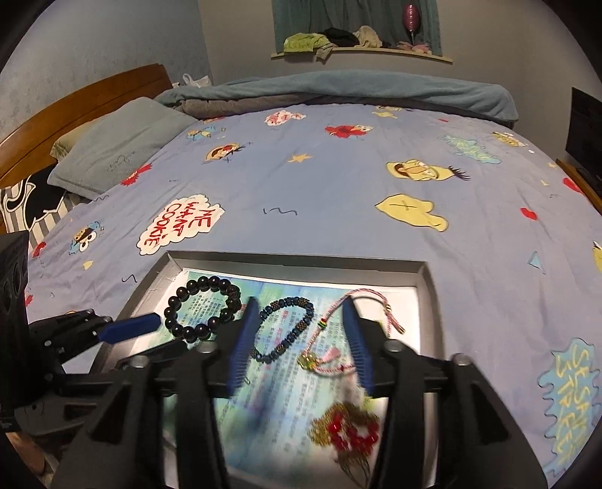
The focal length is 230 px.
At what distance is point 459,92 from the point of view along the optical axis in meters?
0.628

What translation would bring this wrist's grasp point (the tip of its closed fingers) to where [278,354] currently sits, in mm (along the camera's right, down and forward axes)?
(-17, 53, 49)

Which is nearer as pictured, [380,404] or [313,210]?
[380,404]

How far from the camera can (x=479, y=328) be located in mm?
152

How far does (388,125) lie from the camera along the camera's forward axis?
0.575 metres

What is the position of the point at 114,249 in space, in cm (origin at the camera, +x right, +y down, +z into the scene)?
(-34.4, 0.5, 33.3)

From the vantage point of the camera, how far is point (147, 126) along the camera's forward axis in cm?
77.6

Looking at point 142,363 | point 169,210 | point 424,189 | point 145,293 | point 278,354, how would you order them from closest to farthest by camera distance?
point 142,363 → point 278,354 → point 145,293 → point 424,189 → point 169,210

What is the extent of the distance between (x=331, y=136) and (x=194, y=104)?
87.4cm

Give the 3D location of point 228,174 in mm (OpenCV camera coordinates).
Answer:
(-148, -153, 461)

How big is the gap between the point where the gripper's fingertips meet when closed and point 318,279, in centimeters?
9.1

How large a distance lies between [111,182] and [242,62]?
191.3cm

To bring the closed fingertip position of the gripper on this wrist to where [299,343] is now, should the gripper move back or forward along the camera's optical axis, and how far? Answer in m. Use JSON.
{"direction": "forward", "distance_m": 0.053}

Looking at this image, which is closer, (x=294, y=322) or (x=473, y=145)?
(x=294, y=322)

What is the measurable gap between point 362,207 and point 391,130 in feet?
1.291

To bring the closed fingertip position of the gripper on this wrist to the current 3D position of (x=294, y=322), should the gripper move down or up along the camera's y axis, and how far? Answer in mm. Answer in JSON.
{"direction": "down", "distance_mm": 31}

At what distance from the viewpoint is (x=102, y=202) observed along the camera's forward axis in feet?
1.569

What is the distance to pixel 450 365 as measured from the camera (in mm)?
63

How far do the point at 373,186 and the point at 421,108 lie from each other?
2.387 ft

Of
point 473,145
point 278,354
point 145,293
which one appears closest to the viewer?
point 278,354

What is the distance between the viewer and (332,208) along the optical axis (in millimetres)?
314

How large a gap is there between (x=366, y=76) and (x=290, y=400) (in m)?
1.104

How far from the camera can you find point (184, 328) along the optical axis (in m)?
0.199

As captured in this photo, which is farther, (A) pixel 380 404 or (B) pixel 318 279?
(B) pixel 318 279

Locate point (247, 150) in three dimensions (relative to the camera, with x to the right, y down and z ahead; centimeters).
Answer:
(-13.2, -24.7, 55.1)

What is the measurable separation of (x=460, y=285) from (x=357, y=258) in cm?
11.6

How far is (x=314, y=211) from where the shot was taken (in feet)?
1.029
